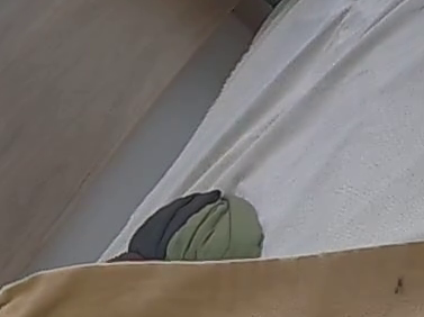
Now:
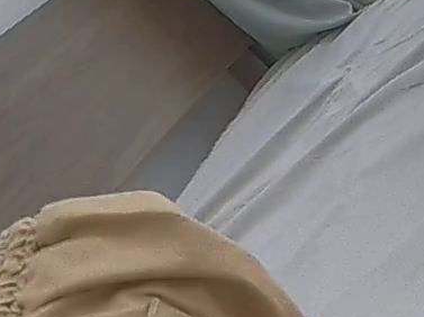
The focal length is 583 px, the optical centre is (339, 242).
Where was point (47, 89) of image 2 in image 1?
[52, 39]
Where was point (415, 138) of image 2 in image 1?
out of view
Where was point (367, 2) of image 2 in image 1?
out of view
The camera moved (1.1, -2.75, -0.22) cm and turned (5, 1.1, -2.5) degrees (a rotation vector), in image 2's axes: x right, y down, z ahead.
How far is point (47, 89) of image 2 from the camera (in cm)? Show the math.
In image 1: (52, 39)
Lens distortion: too large to triangulate
Estimated depth ≈ 107.7 cm
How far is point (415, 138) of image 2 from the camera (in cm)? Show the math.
In image 1: out of view, so can't triangulate
Estimated depth ≈ 53.6 cm
